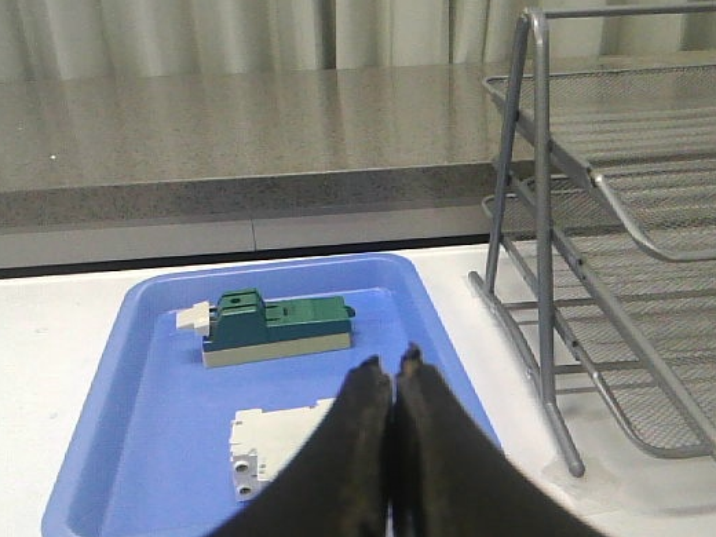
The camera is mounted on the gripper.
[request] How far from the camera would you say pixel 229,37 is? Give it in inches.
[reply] 46.4 in.
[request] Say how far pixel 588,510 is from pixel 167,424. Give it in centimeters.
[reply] 28.8 cm.
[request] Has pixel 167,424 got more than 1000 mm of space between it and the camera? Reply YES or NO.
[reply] NO.
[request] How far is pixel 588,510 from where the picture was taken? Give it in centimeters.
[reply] 40.0 cm.
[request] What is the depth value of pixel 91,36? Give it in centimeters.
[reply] 119.6 cm.
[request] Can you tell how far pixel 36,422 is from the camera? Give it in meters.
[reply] 0.508 m.
